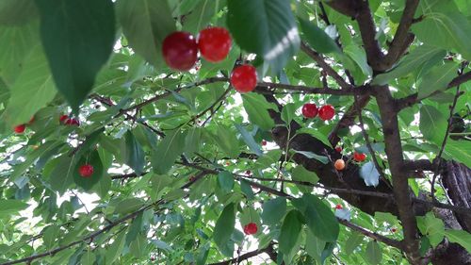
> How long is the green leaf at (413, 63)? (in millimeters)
~115 mm.
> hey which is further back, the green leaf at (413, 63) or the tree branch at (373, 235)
The tree branch.
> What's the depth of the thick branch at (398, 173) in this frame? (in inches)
~47.1 in.
